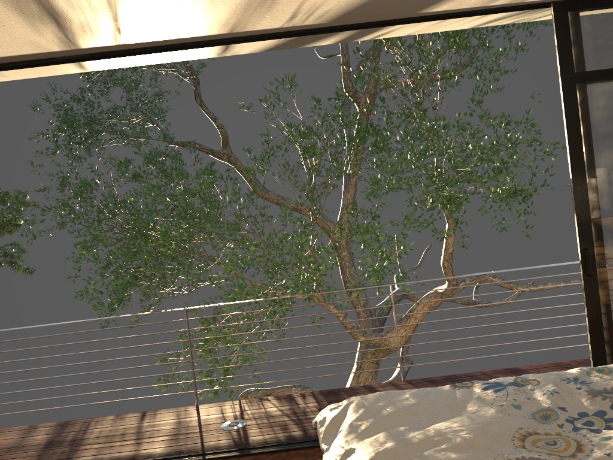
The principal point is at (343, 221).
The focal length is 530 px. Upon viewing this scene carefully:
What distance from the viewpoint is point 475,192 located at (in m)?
6.09

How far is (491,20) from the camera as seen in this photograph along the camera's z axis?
3613 millimetres

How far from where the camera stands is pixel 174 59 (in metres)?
3.78

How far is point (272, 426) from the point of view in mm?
3566

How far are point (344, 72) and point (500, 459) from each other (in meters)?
10.1

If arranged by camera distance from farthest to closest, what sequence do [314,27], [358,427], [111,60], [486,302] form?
[486,302], [111,60], [314,27], [358,427]

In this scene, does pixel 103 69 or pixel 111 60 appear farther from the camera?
pixel 103 69

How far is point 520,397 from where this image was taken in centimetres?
202

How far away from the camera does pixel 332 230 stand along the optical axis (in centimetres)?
1233

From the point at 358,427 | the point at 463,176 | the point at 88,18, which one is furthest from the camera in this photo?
the point at 463,176

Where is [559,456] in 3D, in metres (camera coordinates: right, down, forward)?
(0.65, 0.70, 1.59)

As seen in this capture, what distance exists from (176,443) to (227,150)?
8.39 m

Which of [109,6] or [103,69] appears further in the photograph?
[103,69]

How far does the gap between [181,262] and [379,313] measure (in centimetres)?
500

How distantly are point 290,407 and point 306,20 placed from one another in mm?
2660

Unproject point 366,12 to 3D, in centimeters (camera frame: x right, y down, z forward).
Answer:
(13, -113, 286)

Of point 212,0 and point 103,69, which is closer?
point 212,0

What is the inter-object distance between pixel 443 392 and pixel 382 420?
34cm

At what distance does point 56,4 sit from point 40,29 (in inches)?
17.3

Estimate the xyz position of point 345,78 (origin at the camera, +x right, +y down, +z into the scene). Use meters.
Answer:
(0.04, -3.00, 11.03)

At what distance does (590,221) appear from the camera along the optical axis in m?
3.17

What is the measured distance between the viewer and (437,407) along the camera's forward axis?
2.07 metres

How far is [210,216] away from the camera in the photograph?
25.0 ft
